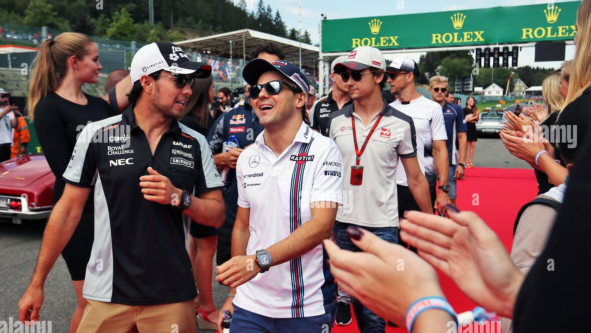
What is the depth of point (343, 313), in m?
4.71
